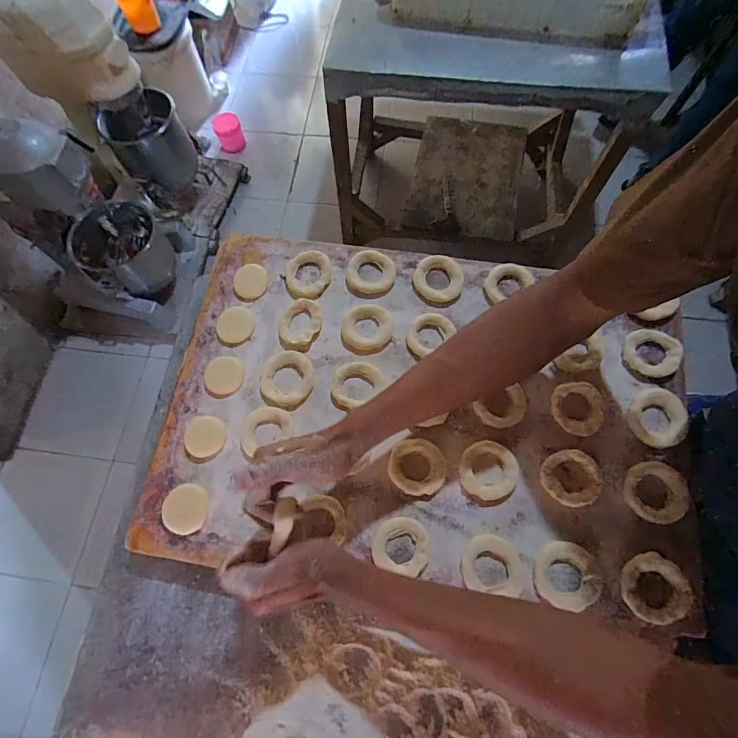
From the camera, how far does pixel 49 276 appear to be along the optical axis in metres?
1.430

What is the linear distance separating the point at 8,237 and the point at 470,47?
5.120ft

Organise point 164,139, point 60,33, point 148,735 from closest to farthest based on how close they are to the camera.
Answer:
point 148,735
point 60,33
point 164,139

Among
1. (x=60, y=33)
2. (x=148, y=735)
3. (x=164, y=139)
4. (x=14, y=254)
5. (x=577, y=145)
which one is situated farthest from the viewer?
(x=577, y=145)

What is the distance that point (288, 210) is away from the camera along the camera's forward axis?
1775 millimetres

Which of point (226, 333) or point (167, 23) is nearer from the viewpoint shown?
point (226, 333)

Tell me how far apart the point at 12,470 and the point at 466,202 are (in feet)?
6.513

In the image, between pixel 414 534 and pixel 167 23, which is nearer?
pixel 414 534

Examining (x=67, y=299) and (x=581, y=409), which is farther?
(x=67, y=299)

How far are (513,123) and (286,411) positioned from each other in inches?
75.31

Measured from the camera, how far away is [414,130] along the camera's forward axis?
178.9cm

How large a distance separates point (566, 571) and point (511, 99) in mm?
1173

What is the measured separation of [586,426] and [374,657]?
13.73 inches

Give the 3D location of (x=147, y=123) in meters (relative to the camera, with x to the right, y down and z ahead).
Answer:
(-0.789, -0.875, 1.412)

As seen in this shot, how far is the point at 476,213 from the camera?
1.620m

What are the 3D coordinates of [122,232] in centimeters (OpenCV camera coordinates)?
(-86.0, -47.7, 138.3)

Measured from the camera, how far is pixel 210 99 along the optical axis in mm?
2055

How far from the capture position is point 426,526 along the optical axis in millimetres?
441

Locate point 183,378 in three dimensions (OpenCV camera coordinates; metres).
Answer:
(-0.238, 0.012, 0.511)

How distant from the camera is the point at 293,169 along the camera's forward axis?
1.809 m

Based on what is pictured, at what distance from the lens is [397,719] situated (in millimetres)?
413

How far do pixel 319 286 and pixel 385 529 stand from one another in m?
0.315

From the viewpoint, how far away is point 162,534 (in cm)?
44.2
